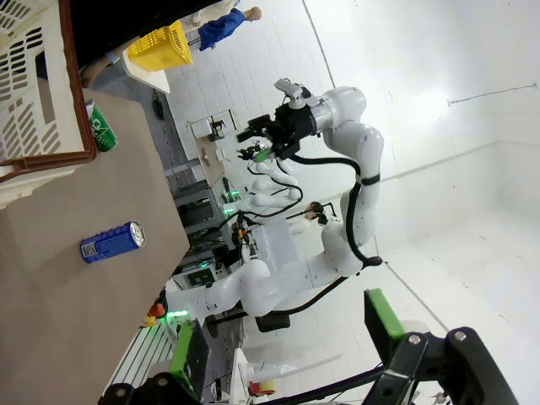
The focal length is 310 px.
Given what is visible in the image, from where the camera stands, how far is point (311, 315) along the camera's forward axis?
3.54 m

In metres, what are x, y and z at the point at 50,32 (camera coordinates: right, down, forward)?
(-0.272, -0.224, 0.271)

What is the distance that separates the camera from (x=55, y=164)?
9.54 inches

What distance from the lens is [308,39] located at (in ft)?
10.97

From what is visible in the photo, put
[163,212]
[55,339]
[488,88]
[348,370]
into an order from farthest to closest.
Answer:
[488,88] → [348,370] → [163,212] → [55,339]

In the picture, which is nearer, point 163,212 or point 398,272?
point 163,212

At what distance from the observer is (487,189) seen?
3.79 metres

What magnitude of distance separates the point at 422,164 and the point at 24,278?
4.26 meters

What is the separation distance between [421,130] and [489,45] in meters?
1.67

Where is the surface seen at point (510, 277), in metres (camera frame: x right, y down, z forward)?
(2.728, 0.755, 2.552)

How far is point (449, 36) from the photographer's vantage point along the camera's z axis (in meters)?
3.17

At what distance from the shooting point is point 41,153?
0.998ft

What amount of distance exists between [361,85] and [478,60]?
6.341 feet

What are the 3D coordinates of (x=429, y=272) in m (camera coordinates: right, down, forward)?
(2.045, 0.781, 3.365)

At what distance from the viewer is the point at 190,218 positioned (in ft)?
8.54

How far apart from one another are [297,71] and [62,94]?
3.61 metres

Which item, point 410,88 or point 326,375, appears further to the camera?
point 410,88

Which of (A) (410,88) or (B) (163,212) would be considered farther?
(A) (410,88)

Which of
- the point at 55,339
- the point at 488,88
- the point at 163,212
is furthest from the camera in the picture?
the point at 488,88

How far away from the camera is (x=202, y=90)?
3561 millimetres

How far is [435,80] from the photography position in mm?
3391

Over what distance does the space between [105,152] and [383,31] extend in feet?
12.50

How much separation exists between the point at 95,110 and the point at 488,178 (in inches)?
192.17
